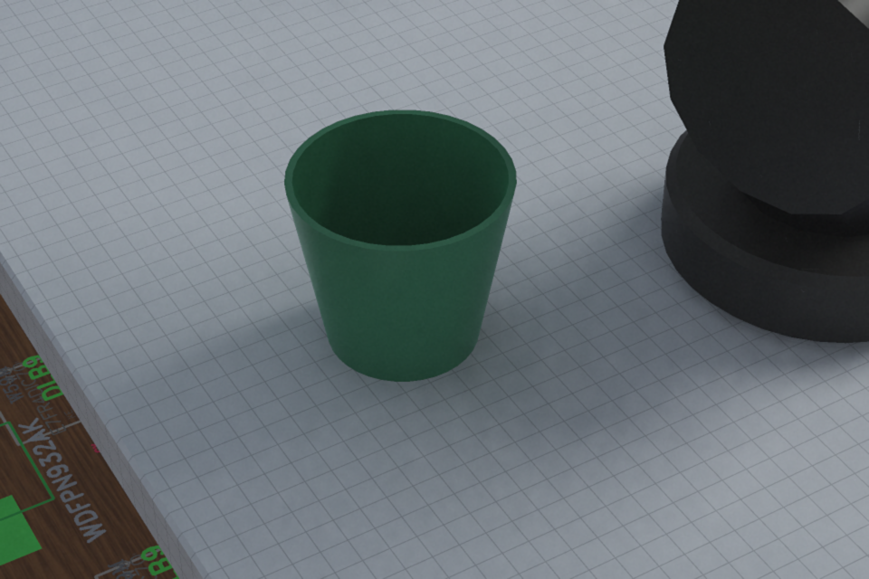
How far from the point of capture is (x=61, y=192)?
0.831m

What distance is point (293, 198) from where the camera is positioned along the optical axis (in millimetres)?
701

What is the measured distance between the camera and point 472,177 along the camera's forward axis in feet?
2.435

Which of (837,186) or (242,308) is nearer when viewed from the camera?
(837,186)

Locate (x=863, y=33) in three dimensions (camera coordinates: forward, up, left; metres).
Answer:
(0.661, 0.090, -0.151)

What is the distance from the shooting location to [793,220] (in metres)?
0.753

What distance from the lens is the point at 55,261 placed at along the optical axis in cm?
79.4

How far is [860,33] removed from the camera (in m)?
0.662

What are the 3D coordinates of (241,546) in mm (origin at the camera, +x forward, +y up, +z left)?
(674, -92, 69)

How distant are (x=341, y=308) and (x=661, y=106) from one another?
235 mm

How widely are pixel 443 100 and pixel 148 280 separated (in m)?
0.179

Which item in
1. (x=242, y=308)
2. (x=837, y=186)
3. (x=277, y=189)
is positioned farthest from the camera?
(x=277, y=189)

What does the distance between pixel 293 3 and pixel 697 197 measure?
0.897 feet

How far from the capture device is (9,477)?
5.921ft

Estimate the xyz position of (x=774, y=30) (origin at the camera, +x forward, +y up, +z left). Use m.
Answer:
(0.687, 0.095, -0.124)

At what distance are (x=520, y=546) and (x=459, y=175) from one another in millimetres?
157

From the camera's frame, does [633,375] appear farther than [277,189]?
No

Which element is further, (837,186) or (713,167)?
(713,167)

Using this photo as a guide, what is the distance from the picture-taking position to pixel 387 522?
68.2cm

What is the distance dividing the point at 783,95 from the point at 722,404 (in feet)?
0.399

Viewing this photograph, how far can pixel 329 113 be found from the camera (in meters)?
0.875

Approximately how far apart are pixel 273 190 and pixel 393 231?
85 millimetres

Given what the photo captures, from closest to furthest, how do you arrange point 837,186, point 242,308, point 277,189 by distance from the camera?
point 837,186, point 242,308, point 277,189
